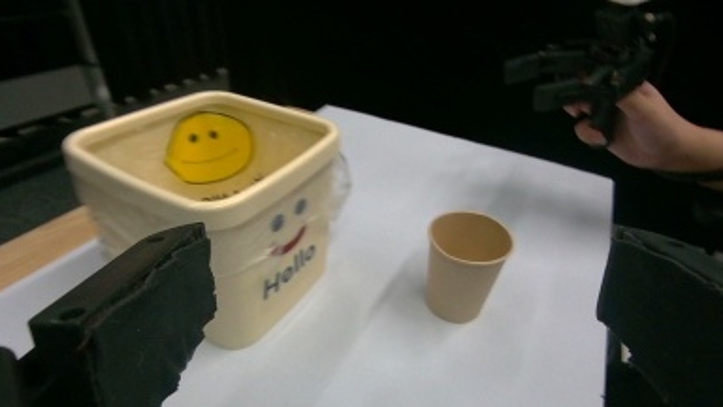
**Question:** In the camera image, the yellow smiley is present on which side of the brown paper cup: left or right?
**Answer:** Left

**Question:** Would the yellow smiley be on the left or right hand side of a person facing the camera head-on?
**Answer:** Right

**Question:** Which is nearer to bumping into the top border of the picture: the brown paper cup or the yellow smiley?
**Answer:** The yellow smiley

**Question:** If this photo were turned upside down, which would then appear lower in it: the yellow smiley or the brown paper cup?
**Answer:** The yellow smiley

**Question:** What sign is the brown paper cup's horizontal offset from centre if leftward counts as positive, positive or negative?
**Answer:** Negative

